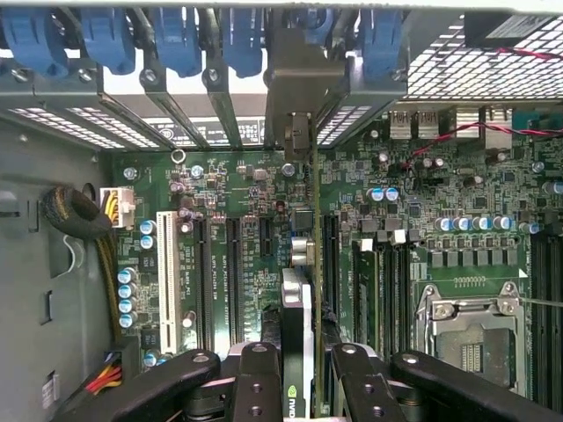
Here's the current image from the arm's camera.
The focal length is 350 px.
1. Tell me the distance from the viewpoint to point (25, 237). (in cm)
~14.7 centimetres
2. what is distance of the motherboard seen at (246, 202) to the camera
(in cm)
~22.3 centimetres
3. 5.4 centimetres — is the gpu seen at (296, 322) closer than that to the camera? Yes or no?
no
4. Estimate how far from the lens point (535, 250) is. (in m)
~0.232 metres
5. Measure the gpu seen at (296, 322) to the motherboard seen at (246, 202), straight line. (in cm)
~10.8 centimetres
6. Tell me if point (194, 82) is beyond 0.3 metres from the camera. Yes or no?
no
